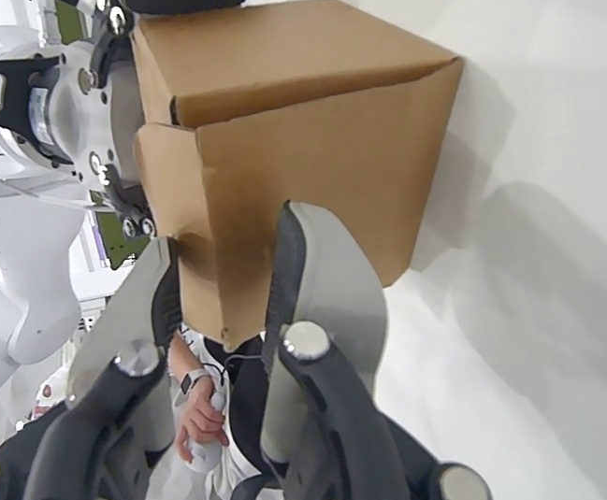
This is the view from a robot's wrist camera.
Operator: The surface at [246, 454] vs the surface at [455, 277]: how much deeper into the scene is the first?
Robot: about 63.4 cm
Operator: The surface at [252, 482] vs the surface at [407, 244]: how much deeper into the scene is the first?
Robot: about 55.1 cm
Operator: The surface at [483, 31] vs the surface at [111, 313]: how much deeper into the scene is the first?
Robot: about 2.9 cm
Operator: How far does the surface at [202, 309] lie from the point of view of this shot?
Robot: about 14.6 cm
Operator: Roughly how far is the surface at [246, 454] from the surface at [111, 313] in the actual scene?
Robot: about 78.7 cm
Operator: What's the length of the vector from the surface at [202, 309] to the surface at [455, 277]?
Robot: about 8.8 cm
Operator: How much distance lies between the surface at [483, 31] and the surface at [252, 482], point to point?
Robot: about 75.9 cm
